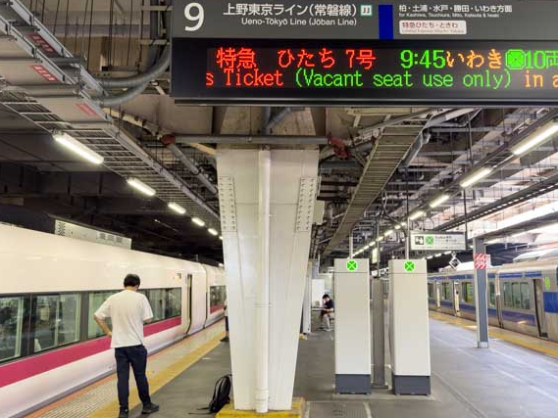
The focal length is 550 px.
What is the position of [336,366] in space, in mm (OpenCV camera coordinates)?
(906, 2452, 8728)

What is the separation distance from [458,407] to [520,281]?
1163 centimetres

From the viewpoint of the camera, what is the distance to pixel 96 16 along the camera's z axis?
6.70 meters

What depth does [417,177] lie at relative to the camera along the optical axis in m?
14.3

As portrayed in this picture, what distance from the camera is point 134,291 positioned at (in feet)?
23.7

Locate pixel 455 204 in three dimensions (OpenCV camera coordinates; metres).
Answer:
(6.14, -0.18, 19.02)

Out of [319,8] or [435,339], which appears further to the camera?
[435,339]

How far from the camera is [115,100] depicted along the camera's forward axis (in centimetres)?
559

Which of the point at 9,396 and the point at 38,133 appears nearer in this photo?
the point at 9,396

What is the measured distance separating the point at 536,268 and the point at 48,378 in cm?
1381

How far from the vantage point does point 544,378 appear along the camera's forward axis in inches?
388

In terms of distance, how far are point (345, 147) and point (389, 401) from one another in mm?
3783

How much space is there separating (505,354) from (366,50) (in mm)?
11250

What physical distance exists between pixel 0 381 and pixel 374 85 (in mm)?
5713

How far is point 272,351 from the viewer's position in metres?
7.45

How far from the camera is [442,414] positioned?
7.35 metres

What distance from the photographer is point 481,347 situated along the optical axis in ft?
46.4

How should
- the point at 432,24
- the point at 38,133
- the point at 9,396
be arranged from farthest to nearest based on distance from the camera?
the point at 38,133, the point at 9,396, the point at 432,24

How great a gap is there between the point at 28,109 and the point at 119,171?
313 cm

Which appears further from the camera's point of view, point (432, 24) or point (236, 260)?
point (236, 260)

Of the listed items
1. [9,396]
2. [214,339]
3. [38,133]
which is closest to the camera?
[9,396]

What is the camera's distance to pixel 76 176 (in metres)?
13.5

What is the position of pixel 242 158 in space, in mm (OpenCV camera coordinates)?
(-493, -700, 7537)
